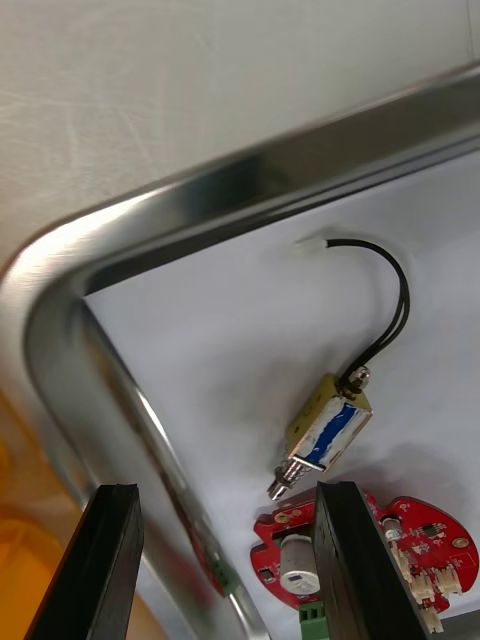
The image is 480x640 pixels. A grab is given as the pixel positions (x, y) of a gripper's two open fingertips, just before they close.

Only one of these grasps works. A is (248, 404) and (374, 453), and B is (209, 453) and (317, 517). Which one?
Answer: A

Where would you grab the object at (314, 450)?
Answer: [[266, 411], [353, 452]]

